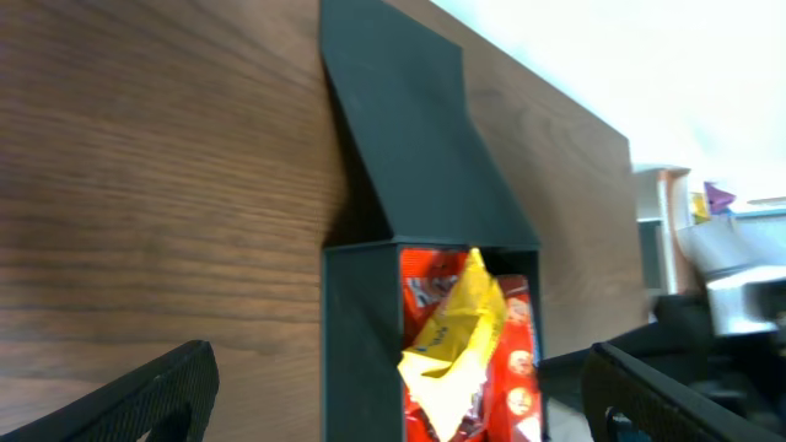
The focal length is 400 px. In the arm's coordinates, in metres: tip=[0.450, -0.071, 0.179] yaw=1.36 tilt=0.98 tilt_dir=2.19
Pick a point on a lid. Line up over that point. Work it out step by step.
Lid: at (448, 204)
Spot straight below the gripper: (156, 326)
Offset right in the image ~ 0.177 m
Offset up in the image ~ 0.092 m
Image right, in the arm's axes = (cos(yaw), sin(yaw)) = (cos(1.36), sin(1.36)) = (0.209, 0.978)
Image up, in the arm's axes = (-sin(yaw), cos(yaw)) = (-0.978, 0.209)
Move = offset right * image right + offset up * image up = 0.177 * (0.209, 0.978) + 0.092 * (-0.978, 0.209) = (-0.053, 0.192) m
Goal = tip + move = (0.450, -0.071) + (-0.053, 0.192) = (0.397, 0.121) m
Distance to move = sqrt((-0.053)**2 + 0.192**2) = 0.199 m
Lined up before moving (within 0.02 m)? 0.199 >= 0.02, so no
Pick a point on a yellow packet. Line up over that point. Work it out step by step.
Yellow packet: at (443, 364)
Spot straight below the gripper: (156, 326)
Offset right in the image ~ 0.131 m
Offset up in the image ~ -0.021 m
Image right, in the arm's axes = (cos(yaw), sin(yaw)) = (cos(1.36), sin(1.36)) = (0.209, 0.978)
Image up, in the arm's axes = (-sin(yaw), cos(yaw)) = (-0.978, 0.209)
Move = offset right * image right + offset up * image up = 0.131 * (0.209, 0.978) + (-0.021) * (-0.978, 0.209) = (0.048, 0.124) m
Goal = tip + move = (0.450, -0.071) + (0.048, 0.124) = (0.498, 0.053) m
Distance to move = sqrt(0.048**2 + 0.124**2) = 0.133 m
Lined up before moving (within 0.02 m)? 0.133 >= 0.02, so no
